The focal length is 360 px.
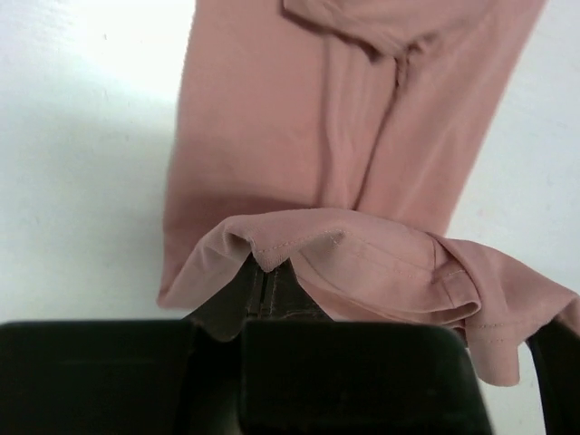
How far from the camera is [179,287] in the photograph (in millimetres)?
221

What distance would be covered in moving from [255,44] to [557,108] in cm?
25.9

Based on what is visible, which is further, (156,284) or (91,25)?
(156,284)

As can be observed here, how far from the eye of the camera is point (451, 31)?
0.242 metres

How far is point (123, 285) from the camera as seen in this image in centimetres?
24.2

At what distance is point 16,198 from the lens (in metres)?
0.207

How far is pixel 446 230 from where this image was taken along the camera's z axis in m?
0.299

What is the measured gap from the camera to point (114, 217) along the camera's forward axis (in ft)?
0.741

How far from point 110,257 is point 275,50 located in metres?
0.171

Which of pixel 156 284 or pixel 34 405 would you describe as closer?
pixel 34 405

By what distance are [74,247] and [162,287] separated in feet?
0.200

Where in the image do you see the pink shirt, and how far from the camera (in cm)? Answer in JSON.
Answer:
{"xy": [327, 109], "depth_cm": 23.8}

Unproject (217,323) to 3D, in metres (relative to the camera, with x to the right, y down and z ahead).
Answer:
(-0.014, 0.022, 0.076)

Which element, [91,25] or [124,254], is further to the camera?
[124,254]

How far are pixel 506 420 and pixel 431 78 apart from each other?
0.414 metres

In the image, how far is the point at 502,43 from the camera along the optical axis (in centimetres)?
25.7

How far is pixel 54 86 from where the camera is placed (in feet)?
0.639

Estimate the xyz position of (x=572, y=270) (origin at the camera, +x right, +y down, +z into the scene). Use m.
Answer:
(0.302, 0.052, 0.367)
